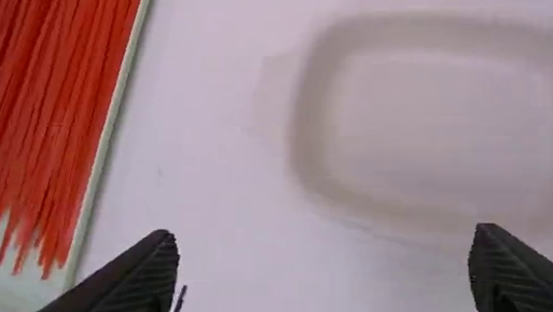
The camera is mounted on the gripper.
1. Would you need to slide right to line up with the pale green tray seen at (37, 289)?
no
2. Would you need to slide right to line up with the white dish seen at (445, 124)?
yes
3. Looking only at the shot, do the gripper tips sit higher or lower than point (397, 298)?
higher
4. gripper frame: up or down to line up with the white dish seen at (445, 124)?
down
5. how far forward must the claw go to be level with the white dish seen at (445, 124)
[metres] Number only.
0.183
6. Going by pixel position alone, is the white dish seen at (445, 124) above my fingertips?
yes
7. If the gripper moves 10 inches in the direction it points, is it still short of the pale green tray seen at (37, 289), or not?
no
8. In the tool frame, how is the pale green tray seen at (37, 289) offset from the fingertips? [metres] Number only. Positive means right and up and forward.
(-0.222, -0.203, 0.154)
